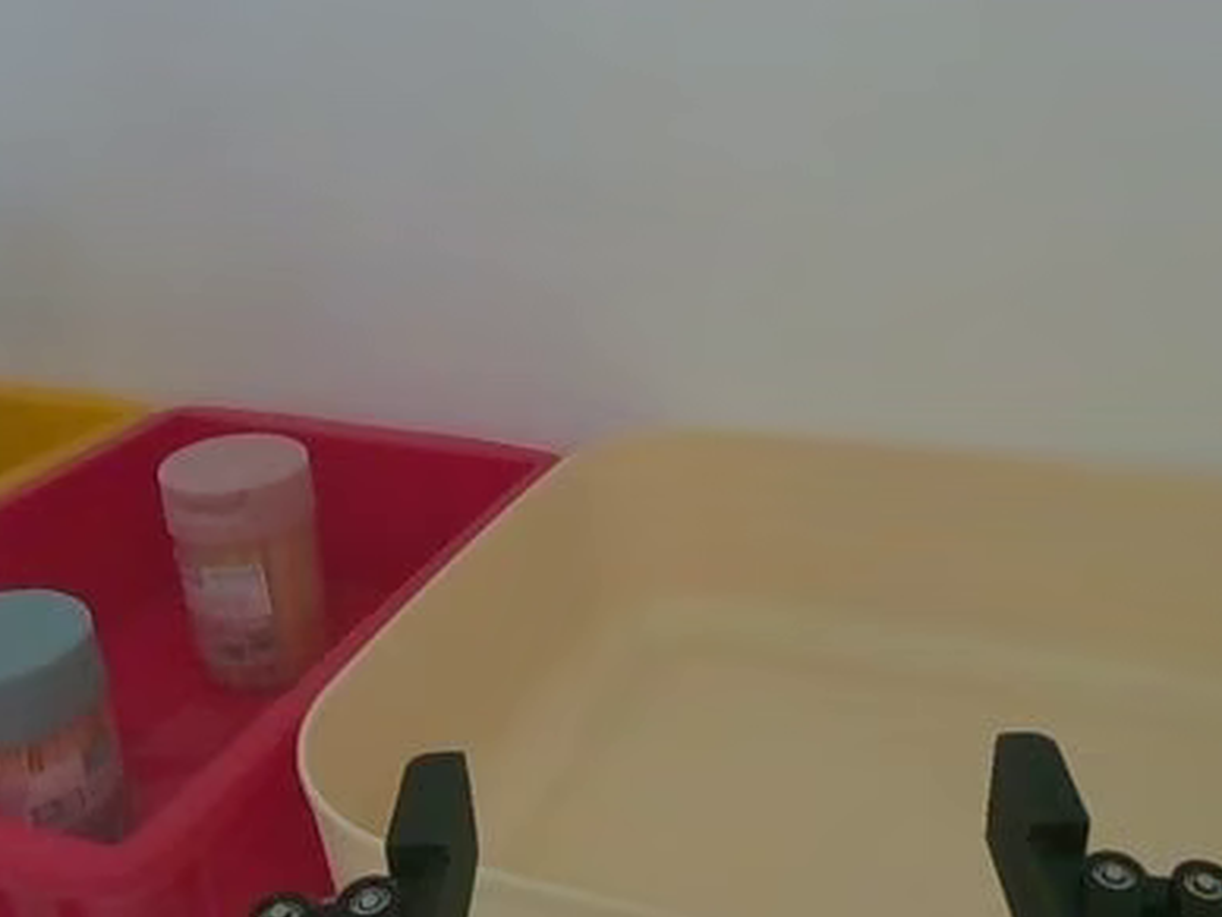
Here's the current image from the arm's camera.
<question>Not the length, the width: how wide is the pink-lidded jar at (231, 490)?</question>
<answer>That'd be about 4.5 cm.</answer>
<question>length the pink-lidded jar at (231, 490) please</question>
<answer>Looks like 9.0 cm.</answer>
